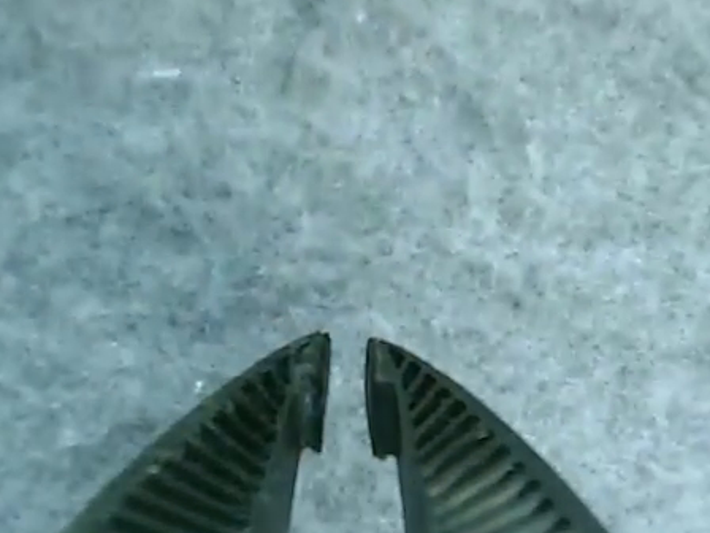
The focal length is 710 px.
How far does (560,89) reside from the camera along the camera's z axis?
136 mm

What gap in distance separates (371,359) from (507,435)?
0.089ft

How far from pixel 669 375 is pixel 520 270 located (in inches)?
1.42

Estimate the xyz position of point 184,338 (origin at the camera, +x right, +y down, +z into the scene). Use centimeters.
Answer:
(-3.0, 1.2, 12.8)

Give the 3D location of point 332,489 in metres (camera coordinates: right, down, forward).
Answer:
(-0.004, 0.039, 0.130)

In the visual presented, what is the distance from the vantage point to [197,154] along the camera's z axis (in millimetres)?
129

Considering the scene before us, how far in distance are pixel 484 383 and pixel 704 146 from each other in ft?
0.21

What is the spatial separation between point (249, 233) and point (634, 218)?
0.07 m

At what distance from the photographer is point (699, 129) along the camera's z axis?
0.14 meters

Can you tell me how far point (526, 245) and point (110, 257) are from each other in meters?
0.07

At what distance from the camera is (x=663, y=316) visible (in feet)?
0.45

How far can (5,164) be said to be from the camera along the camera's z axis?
0.411 feet

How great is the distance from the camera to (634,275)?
0.450ft

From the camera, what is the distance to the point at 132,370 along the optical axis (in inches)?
4.98

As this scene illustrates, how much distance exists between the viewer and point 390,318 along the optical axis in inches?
5.19

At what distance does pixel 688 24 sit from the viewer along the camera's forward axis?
139 mm

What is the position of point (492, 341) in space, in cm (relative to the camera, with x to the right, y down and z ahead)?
(2.6, 1.4, 13.4)

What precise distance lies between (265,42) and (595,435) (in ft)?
0.32
